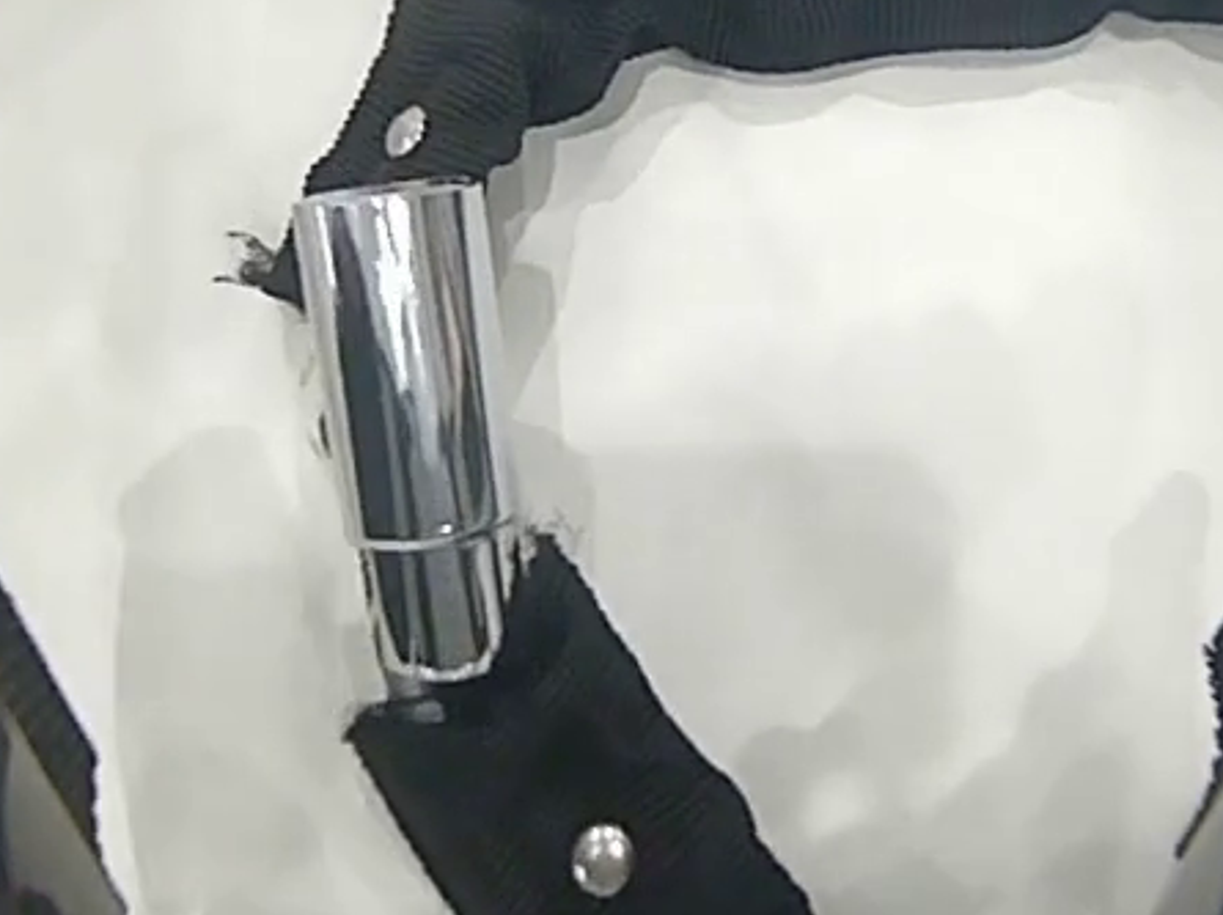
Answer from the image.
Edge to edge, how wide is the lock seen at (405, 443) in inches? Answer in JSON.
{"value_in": 0.7}
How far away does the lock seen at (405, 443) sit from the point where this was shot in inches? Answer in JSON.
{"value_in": 4.9}
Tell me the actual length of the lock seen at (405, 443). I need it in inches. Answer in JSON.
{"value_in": 1.9}
